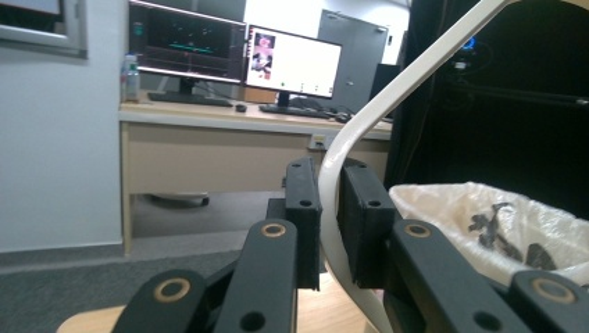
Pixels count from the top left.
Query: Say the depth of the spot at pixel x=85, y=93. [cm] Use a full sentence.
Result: Measured from the camera, the spot at pixel x=85, y=93 is 117 cm away.
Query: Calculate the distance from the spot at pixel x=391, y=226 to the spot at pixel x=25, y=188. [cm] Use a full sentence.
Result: From the spot at pixel x=391, y=226 to the spot at pixel x=25, y=188 it is 158 cm.
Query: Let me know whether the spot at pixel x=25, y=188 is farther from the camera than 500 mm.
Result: yes
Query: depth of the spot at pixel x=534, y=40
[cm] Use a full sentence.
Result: The range from the camera to the spot at pixel x=534, y=40 is 122 cm.
